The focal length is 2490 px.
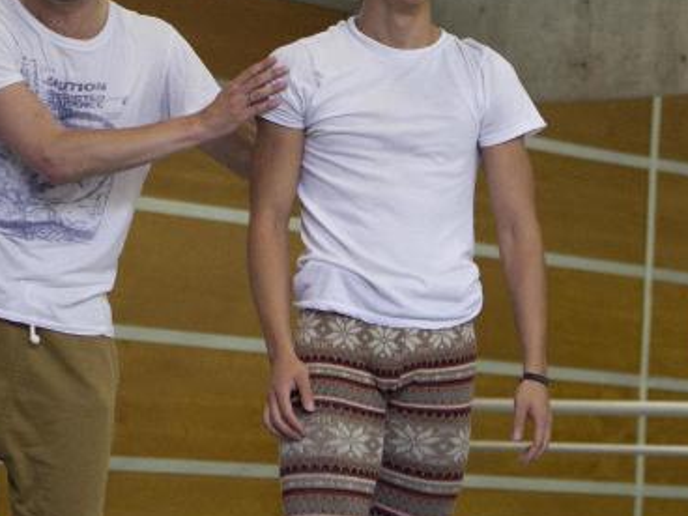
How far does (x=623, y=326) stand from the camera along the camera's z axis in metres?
9.65

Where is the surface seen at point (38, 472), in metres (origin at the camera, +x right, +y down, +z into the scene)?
(-0.40, 0.28, 3.29)

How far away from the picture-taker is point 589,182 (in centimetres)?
954

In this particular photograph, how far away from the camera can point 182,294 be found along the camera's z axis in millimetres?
8606

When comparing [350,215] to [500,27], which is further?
[500,27]

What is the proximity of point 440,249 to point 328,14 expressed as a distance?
19.9 ft

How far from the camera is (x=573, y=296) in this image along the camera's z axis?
31.4 ft

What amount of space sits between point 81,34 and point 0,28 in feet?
0.38

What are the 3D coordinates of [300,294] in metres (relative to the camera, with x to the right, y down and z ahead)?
(-0.06, 0.05, 3.16)

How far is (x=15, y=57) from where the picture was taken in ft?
10.8

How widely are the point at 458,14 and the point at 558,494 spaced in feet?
6.25

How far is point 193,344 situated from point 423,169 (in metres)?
5.54

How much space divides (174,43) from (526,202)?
0.54 m

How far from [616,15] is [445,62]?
5.72m

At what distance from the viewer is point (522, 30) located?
912 centimetres

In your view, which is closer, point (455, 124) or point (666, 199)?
point (455, 124)

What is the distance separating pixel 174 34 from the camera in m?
3.43

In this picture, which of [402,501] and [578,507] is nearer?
[402,501]

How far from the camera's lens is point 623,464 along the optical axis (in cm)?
973

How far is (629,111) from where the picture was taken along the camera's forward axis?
9213 millimetres

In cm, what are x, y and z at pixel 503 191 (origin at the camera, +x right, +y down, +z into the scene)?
(21, -9, 328)
